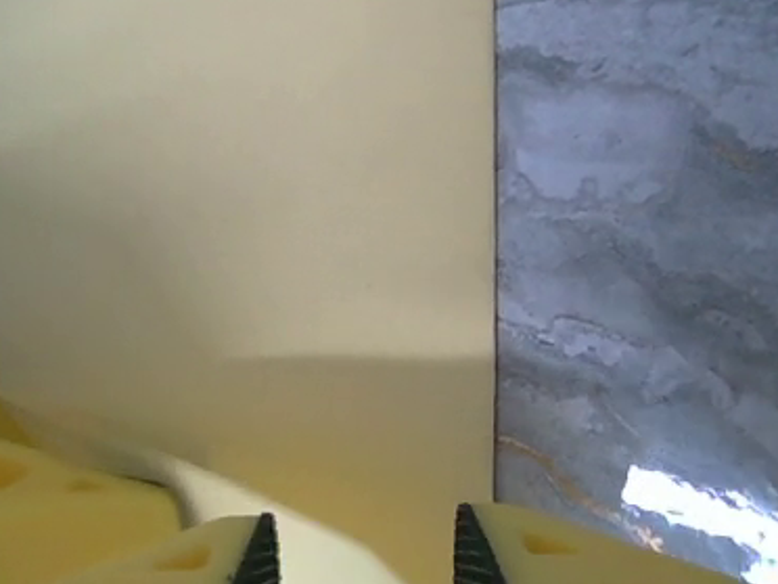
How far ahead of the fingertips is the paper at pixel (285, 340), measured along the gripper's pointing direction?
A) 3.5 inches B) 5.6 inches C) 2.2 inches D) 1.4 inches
C) 2.2 inches
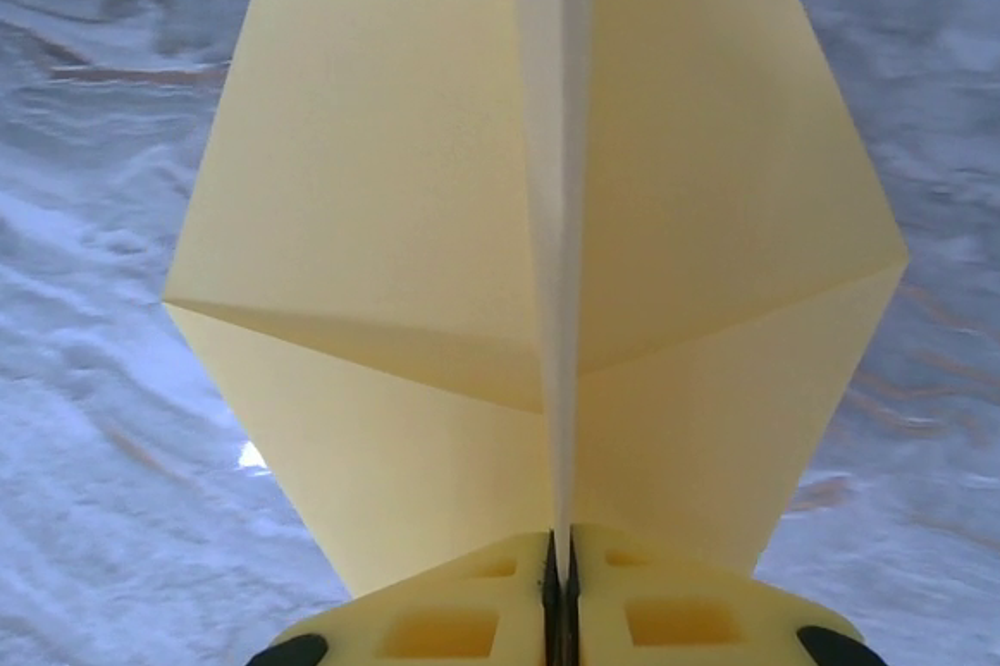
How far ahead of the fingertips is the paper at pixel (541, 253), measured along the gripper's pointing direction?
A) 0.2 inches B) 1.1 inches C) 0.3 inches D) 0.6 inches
B) 1.1 inches
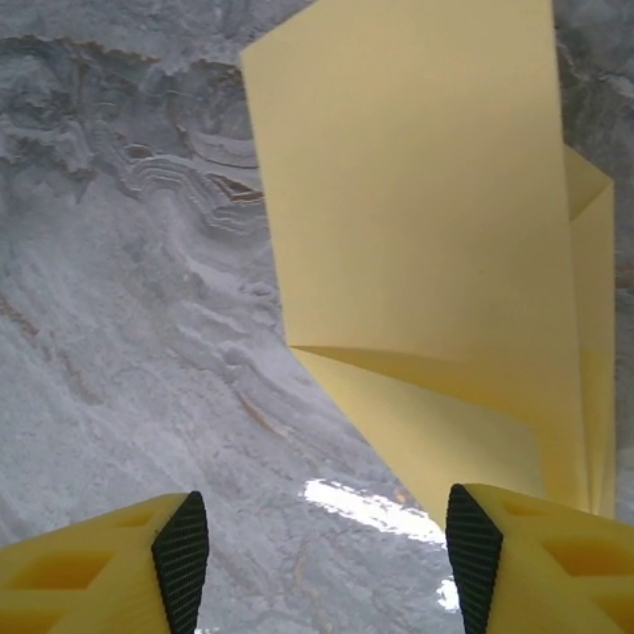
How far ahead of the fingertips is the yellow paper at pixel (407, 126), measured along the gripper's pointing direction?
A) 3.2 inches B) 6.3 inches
A) 3.2 inches
